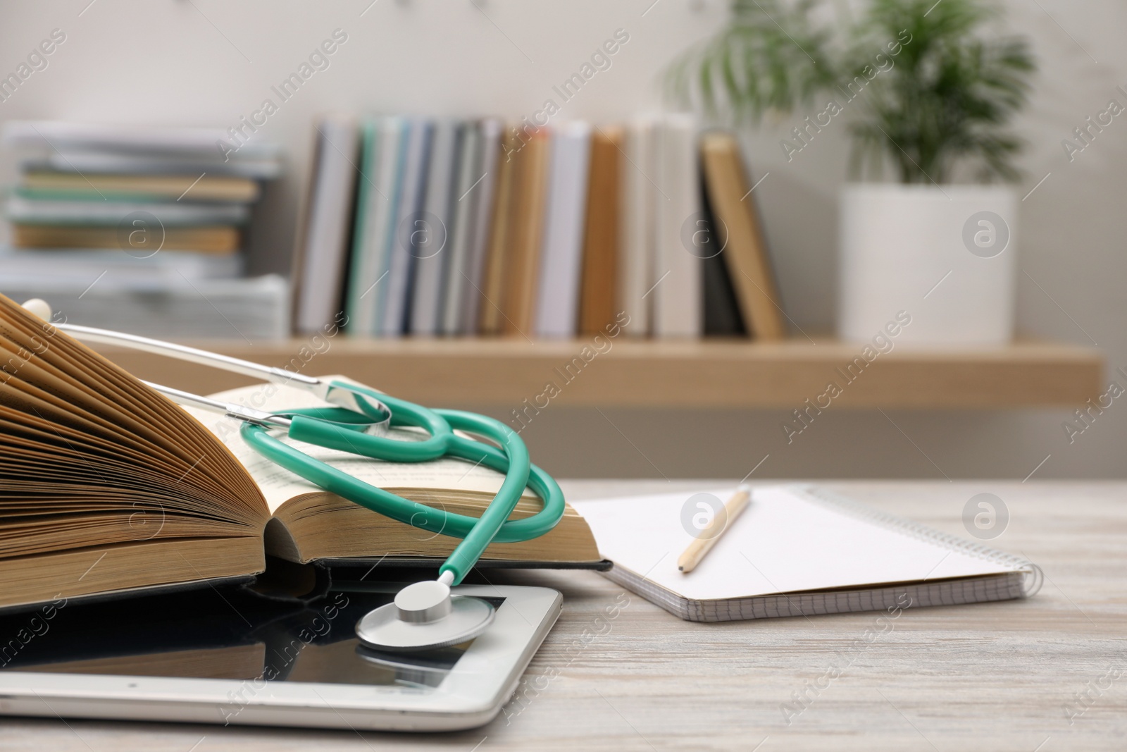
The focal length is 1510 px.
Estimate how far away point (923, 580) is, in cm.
57.2
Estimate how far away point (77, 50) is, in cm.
143.1
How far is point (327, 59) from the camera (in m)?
1.433
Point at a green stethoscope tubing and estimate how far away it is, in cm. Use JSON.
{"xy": [420, 451], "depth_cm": 57.2}
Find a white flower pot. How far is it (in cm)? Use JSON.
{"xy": [928, 263], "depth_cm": 127.8}
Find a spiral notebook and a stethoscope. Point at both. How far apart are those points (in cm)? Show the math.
Spiral notebook: pixel (798, 556), depth ≈ 59.8 cm
Stethoscope: pixel (362, 434), depth ≈ 56.4 cm
Difference in the image plane ≈ 17.5 cm
Depth difference = 59.8 - 56.4 = 3.4 cm
Total distance = √(difference in the image plane² + depth difference²) = √(17.5² + 3.4²) = 17.8 cm
